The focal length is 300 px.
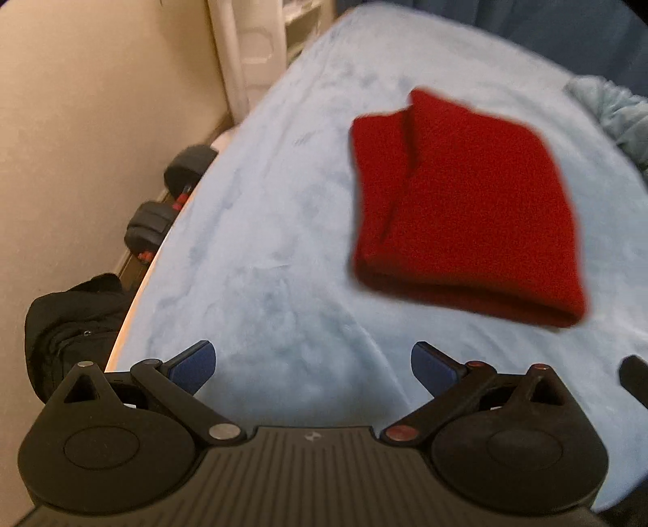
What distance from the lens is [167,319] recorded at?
0.787 feet

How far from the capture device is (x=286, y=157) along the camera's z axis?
1.109 feet

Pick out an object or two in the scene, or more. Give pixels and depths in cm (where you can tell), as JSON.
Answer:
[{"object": "black bag", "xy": [69, 320], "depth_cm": 33.2}, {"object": "light blue bed cover", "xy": [284, 243], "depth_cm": 27.6}, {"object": "beige wall", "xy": [81, 122], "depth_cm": 44.2}, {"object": "red knitted garment", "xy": [466, 211], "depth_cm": 21.9}, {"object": "crumpled pale blue blanket", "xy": [612, 118]}]

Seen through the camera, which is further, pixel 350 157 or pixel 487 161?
pixel 350 157

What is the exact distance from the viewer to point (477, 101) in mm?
446

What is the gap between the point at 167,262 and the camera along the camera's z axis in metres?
0.27

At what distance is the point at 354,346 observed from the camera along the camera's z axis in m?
0.23

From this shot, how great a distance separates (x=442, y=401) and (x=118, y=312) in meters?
0.46

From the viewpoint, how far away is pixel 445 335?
0.768 ft

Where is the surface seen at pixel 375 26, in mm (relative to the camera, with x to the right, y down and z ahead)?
(174, -714, 653)

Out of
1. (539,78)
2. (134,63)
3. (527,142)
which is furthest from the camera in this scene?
(539,78)

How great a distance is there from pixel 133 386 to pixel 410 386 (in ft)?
0.64

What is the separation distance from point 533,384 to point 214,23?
1089 mm

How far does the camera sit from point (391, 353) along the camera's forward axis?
22.6cm

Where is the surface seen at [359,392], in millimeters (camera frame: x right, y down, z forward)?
(33, 89, 210)

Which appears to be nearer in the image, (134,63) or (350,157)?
(350,157)

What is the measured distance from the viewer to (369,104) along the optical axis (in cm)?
39.9

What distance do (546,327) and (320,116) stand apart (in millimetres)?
382
